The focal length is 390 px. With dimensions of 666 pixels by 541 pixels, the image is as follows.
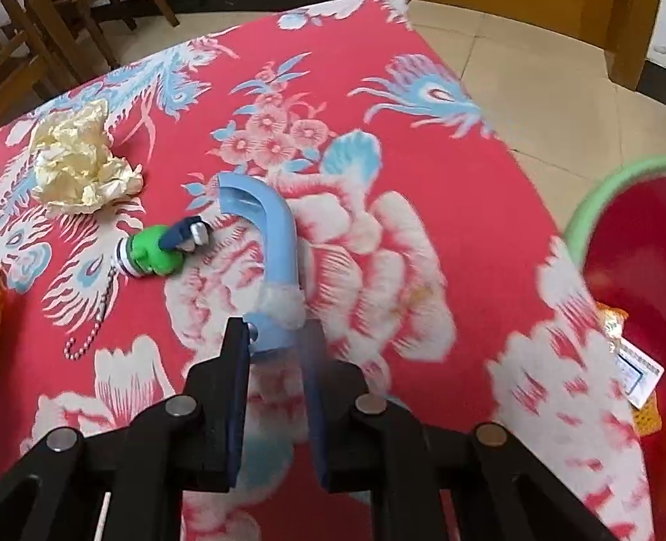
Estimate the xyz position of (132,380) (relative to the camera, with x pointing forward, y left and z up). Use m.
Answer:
(0.140, 0.079, -0.047)

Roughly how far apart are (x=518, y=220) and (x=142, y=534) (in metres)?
0.162

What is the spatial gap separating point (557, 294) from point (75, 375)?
20.3 cm

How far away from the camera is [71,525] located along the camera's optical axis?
0.045 metres

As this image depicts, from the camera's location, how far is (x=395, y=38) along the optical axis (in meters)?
0.225

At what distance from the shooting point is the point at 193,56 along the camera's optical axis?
0.823ft

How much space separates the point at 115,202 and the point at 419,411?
0.595ft

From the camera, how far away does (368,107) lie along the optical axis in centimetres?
19.4

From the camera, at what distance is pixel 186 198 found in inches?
7.15

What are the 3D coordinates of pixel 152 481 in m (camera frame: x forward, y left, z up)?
(0.054, 0.028, -0.036)

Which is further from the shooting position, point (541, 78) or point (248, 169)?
point (541, 78)

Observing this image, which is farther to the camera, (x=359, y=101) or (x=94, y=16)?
(x=94, y=16)

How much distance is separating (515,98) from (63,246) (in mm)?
1106

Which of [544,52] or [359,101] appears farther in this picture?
[544,52]

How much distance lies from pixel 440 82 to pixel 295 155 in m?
0.095

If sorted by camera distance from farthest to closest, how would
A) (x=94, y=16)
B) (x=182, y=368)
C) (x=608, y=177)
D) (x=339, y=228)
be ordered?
(x=94, y=16) > (x=608, y=177) > (x=339, y=228) > (x=182, y=368)

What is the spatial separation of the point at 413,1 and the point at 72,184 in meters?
1.505

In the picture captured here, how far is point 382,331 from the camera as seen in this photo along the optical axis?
0.139 meters

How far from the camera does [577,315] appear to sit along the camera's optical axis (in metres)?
0.129

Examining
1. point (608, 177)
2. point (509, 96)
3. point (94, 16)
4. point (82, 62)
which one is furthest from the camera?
point (94, 16)

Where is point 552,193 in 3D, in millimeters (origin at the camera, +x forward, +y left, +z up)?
(789, -509, 160)

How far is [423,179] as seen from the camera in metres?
0.168

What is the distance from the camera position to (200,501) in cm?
11.6
